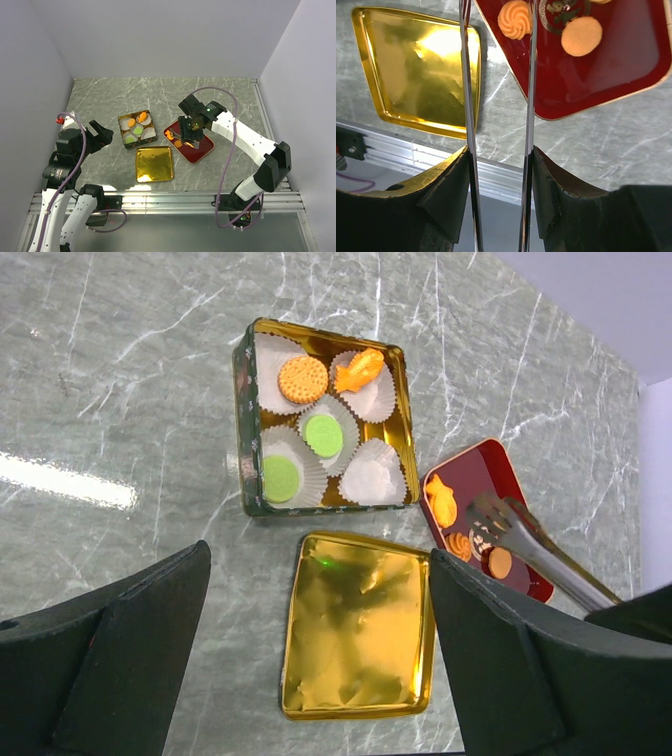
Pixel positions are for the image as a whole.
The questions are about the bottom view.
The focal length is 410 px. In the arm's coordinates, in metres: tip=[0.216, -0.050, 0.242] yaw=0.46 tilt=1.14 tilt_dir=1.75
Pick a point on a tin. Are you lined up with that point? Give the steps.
Tin: at (244, 431)
Going straight down, the gripper lands at: (184, 569)
Gap right in the image: about 0.037 m
Gap up in the image: about 0.124 m
Image right, in the arm's axes = (cos(yaw), sin(yaw)) = (cos(0.46), sin(0.46)) = (0.896, 0.444)
Image up, in the arm's axes = (-sin(yaw), cos(yaw)) = (-0.444, 0.896)
Move = gap right * image right + gap up * image up = 0.037 * (0.896, 0.444) + 0.124 * (-0.444, 0.896) = (-0.022, 0.128) m
Target = tip + move = (0.216, -0.050) + (-0.022, 0.128) = (0.194, 0.078) m
Length of the move = sqrt((-0.022)^2 + 0.128^2) = 0.130 m
Lined up (within 0.02 m)? 0.130 >= 0.02, so no
